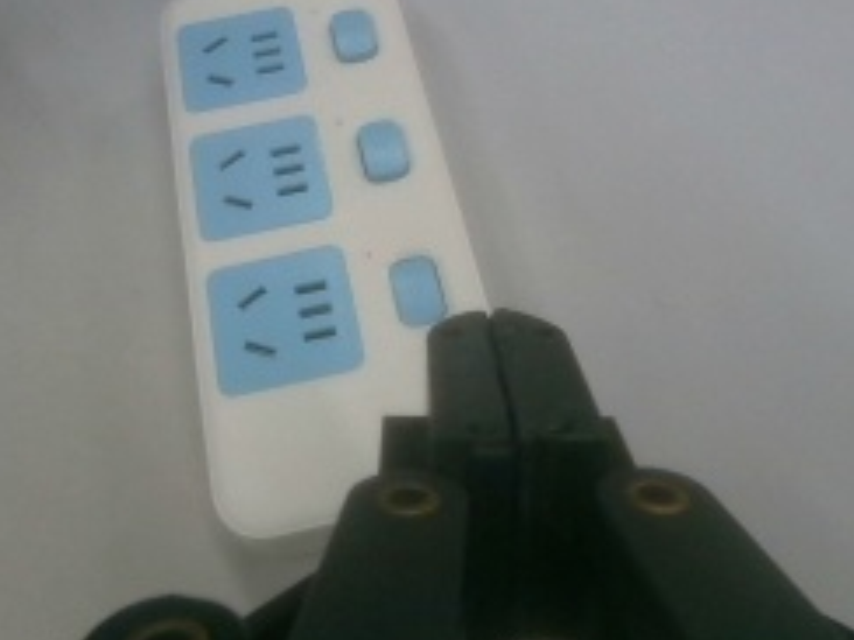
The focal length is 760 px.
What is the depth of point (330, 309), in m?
0.184
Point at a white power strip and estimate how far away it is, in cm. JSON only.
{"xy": [323, 225], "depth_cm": 19.2}
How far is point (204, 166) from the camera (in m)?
0.201
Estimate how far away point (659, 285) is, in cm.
21.6
